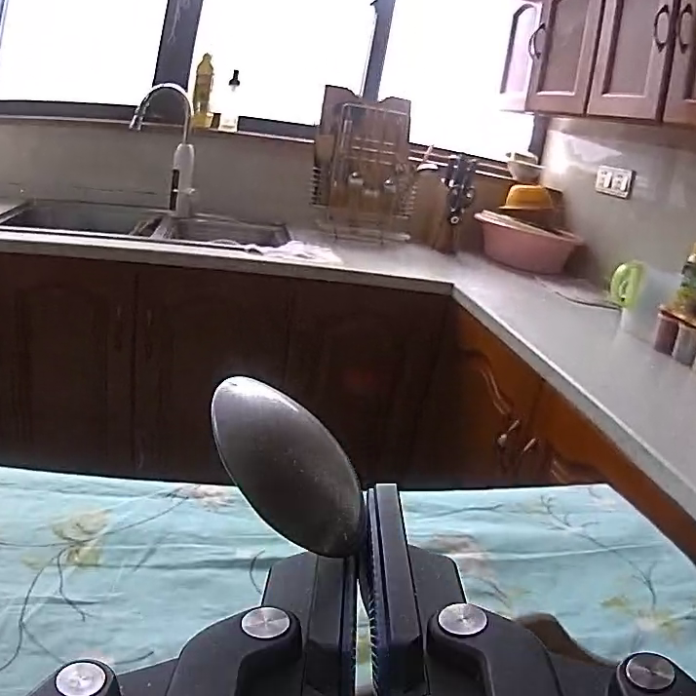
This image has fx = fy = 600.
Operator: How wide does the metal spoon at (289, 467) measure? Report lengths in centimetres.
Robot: 1.8 cm
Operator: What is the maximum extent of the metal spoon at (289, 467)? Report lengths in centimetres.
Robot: 3.7 cm
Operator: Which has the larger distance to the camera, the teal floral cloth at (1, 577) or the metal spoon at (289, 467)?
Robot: the teal floral cloth
